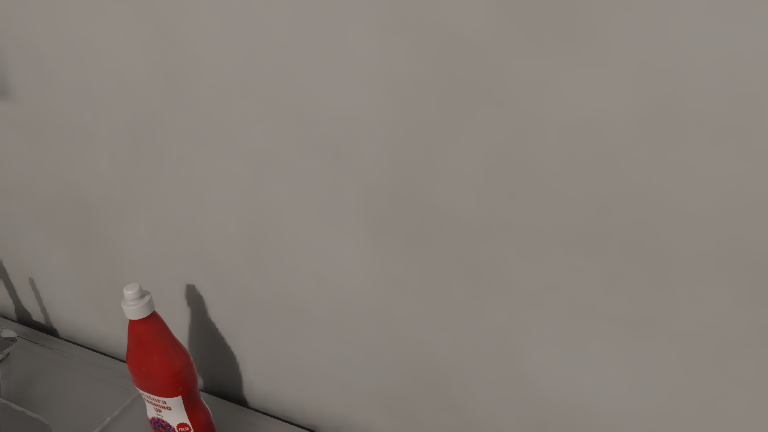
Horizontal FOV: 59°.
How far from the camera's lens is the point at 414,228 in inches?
22.27

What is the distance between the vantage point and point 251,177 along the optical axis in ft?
2.08

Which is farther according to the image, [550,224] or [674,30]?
[550,224]

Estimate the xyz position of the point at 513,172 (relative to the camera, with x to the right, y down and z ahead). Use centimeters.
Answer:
(9.4, -3.2, 49.3)

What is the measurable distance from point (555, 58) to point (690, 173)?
0.369ft

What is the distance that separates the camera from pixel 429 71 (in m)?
0.49

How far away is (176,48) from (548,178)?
1.130 ft

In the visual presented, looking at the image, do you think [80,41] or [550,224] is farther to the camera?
[80,41]

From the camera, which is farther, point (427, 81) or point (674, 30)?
point (427, 81)

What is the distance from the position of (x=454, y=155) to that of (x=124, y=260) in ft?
1.60

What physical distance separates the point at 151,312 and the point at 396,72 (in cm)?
37.2

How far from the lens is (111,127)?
0.70m

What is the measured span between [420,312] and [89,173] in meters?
0.42

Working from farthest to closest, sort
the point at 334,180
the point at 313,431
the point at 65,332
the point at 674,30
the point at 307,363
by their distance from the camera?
the point at 65,332, the point at 313,431, the point at 307,363, the point at 334,180, the point at 674,30

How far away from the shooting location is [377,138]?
1.766 feet

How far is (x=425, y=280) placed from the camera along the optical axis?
589mm

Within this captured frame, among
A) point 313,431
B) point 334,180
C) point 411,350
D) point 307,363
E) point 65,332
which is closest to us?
point 334,180

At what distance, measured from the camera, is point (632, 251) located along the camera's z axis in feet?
1.56

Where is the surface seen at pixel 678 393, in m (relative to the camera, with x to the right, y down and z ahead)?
(0.225, 0.136, 0.517)

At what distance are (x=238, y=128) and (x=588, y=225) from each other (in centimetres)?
31.6

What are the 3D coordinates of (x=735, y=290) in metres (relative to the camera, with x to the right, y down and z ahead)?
(0.236, 0.050, 0.454)

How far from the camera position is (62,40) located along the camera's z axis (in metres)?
0.67

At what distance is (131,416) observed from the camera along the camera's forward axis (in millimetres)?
841
